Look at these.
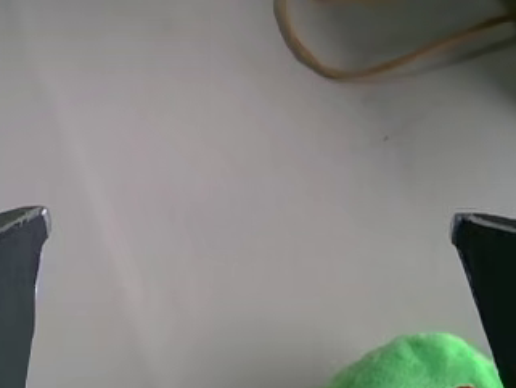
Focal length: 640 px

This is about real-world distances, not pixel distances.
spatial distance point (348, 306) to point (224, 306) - 4.1 cm
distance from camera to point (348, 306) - 21.4 cm
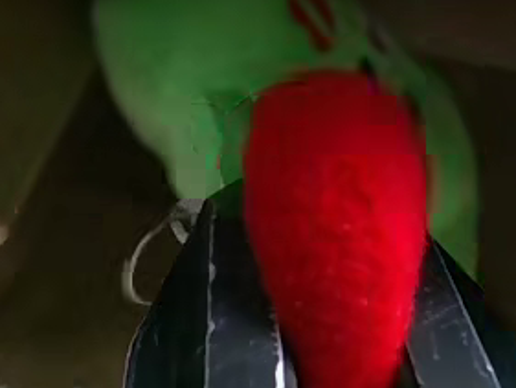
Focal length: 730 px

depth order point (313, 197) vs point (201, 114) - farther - point (201, 114)
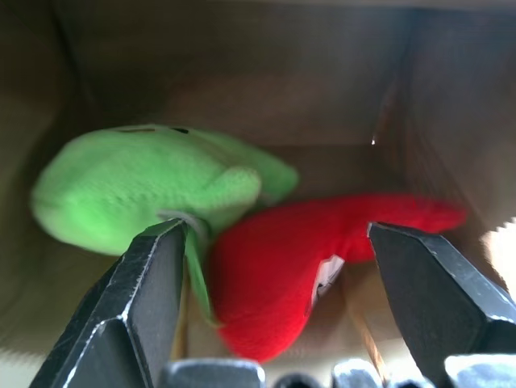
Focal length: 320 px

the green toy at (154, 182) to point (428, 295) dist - 9.5 cm
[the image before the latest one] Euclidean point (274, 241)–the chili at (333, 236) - 0.5 cm
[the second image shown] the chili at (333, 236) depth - 6.4 cm
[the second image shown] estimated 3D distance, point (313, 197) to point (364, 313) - 1.1 cm
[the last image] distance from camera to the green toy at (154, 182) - 12.0 cm
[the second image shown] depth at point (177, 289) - 6.8 cm
